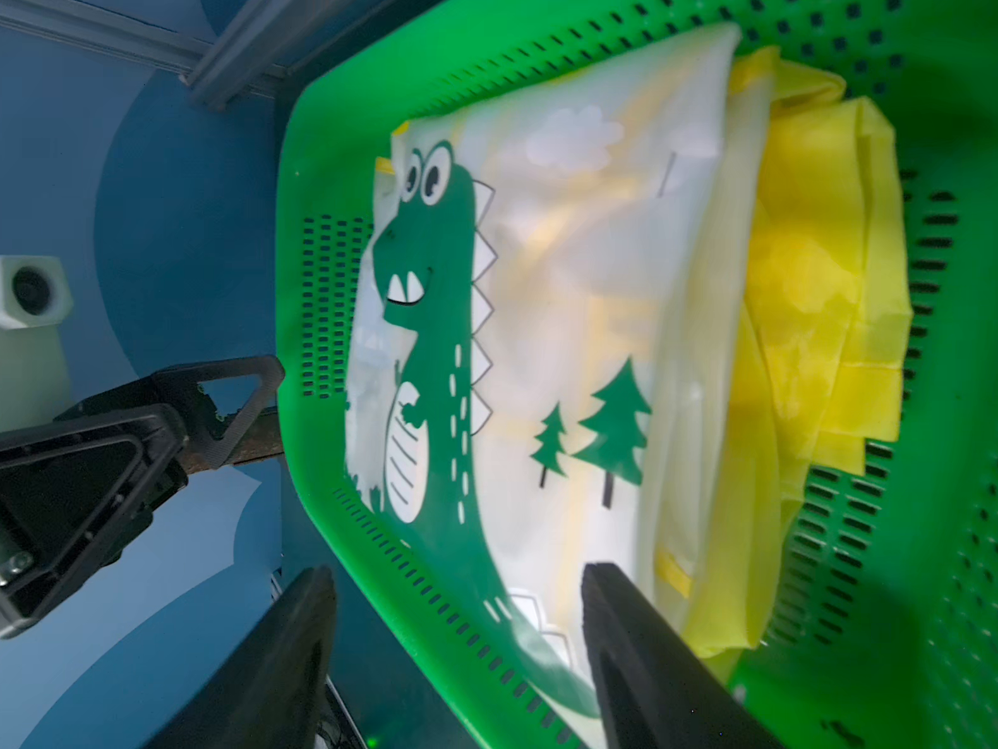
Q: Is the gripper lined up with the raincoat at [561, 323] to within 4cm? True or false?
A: false
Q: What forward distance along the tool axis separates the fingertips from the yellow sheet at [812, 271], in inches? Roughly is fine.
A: It's 3in.
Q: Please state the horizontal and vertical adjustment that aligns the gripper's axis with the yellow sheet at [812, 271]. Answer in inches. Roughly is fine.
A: Move the gripper 5in right and 2in up.
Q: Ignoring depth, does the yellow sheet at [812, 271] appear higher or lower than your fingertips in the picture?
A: The yellow sheet at [812, 271] is higher in the picture.
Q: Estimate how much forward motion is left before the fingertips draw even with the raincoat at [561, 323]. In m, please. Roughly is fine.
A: 0.08m ahead.
